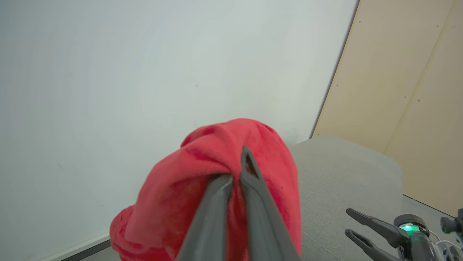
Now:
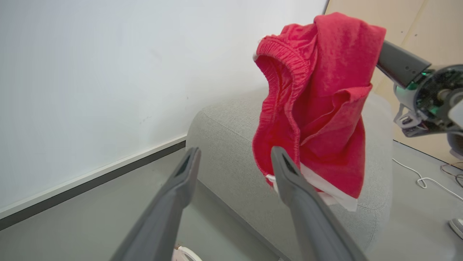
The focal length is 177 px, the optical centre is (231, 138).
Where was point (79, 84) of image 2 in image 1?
[137, 159]
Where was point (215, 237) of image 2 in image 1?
out of view
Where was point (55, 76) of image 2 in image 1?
[122, 155]
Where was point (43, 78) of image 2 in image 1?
[114, 157]
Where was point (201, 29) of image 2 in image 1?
[230, 110]
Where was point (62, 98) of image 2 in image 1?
[123, 171]
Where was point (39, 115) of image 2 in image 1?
[105, 184]
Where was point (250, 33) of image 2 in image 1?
[268, 106]
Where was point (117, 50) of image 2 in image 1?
[168, 133]
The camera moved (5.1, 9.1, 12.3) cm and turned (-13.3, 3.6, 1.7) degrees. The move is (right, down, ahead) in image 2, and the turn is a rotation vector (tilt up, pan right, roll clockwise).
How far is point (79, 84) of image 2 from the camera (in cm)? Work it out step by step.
Same point in image 1: (137, 159)
Lens distortion: too large to triangulate
Depth by eye ≈ 45.9 cm
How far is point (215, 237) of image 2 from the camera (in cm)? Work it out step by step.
Same point in image 1: out of view, so can't triangulate
Depth by eye ≈ 55.7 cm
